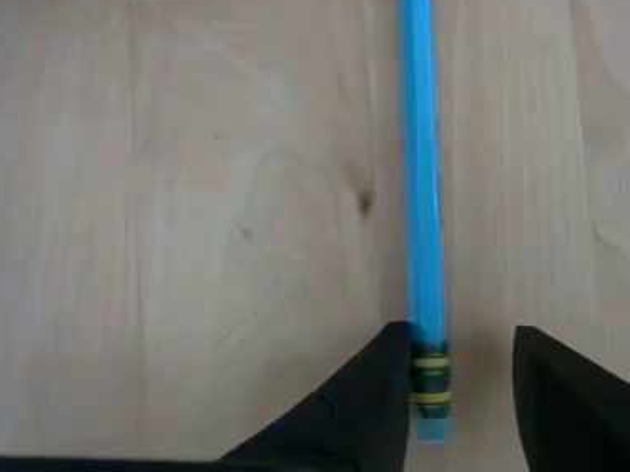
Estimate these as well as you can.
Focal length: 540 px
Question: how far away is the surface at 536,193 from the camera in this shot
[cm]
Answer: 10.3

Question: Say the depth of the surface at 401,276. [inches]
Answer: 3.9

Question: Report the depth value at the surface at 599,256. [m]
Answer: 0.101

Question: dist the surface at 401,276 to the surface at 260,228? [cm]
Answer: 2.8

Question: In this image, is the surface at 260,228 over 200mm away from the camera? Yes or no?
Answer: No

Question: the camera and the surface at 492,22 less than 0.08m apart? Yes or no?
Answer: No

